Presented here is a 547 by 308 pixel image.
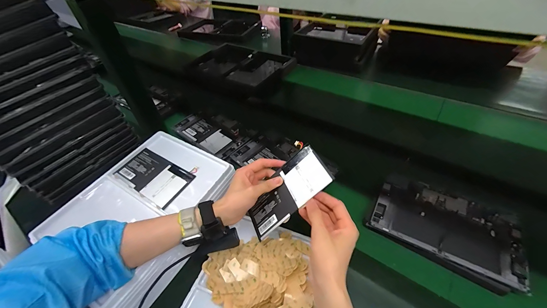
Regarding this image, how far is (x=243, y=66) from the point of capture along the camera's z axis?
3.474 ft

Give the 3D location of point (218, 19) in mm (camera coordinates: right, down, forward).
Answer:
(-399, -968, 1693)

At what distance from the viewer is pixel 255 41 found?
1.345m

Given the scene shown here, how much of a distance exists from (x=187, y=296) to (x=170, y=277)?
0.200 feet

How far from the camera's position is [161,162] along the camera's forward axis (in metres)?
0.538

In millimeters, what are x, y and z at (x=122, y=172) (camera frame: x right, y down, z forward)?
(-342, 42, 533)

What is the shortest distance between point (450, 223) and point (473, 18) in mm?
445

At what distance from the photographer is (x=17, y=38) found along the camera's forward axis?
1.459 ft

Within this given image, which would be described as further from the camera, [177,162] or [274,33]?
[274,33]

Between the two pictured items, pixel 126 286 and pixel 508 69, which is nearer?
pixel 126 286

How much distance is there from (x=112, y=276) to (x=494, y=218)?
70.5 cm

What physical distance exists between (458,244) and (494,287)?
77mm

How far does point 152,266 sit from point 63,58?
46.9cm

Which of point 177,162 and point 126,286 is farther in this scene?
point 177,162

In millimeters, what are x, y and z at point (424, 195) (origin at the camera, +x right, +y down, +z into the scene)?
(336, 93, 523)

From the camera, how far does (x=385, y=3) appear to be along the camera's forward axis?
0.192 meters

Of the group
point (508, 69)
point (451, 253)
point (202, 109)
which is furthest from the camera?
point (508, 69)

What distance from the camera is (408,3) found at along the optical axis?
18.3 cm

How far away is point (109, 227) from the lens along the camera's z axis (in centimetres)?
37.3

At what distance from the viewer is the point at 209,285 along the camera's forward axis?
0.429m

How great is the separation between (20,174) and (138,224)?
0.364 meters

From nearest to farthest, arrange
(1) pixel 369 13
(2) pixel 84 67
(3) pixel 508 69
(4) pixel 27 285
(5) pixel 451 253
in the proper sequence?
(1) pixel 369 13 < (4) pixel 27 285 < (5) pixel 451 253 < (2) pixel 84 67 < (3) pixel 508 69

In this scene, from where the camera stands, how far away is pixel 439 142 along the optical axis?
69.6 cm
